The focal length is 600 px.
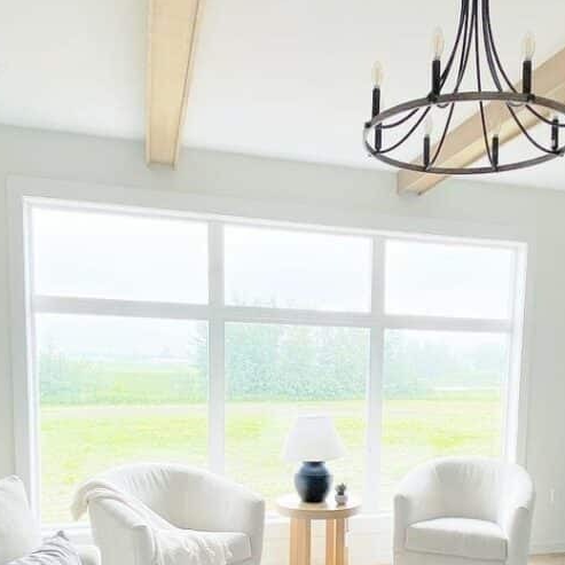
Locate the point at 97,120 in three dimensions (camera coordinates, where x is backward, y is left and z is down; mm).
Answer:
(-3469, 964, -827)

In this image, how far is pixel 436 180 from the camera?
385 centimetres

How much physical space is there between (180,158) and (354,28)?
168cm

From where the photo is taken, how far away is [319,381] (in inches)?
160

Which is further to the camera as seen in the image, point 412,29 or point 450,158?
point 450,158

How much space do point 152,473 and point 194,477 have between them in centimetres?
23

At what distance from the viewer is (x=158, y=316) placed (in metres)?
3.87

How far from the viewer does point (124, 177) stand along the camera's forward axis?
3734 millimetres

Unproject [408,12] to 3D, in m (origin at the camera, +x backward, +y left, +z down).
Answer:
(-2.22, -0.45, -0.92)

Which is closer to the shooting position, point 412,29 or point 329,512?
point 412,29

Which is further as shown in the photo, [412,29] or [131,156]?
[131,156]

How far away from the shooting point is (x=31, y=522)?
2.29 metres

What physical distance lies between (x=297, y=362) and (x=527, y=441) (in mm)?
1778

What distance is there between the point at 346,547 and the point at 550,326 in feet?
7.06

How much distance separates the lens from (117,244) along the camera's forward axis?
12.8 ft

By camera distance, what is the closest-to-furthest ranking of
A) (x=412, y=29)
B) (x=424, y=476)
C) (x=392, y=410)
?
1. (x=412, y=29)
2. (x=424, y=476)
3. (x=392, y=410)

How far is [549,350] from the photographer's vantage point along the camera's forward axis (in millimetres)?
4222

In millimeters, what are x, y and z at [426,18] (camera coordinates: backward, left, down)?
(-2251, -522, -914)

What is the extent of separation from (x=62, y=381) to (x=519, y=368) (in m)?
3.06

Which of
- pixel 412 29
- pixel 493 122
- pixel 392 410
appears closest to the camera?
pixel 412 29

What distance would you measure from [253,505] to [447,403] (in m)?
1.80

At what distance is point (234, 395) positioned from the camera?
3.93 m

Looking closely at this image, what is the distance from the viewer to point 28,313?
3.59 m
